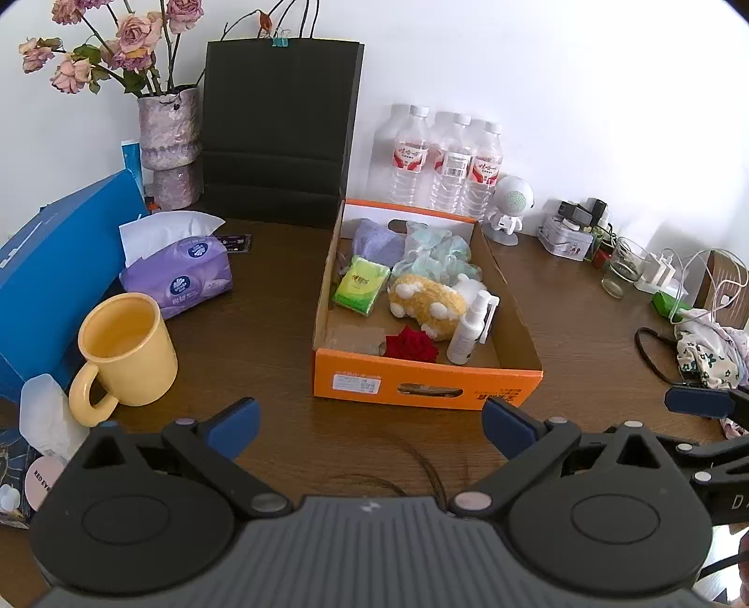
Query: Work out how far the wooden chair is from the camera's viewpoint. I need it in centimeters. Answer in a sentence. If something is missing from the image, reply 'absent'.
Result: absent
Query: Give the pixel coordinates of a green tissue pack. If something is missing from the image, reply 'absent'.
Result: x=362, y=284
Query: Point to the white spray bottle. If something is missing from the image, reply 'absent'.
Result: x=468, y=330
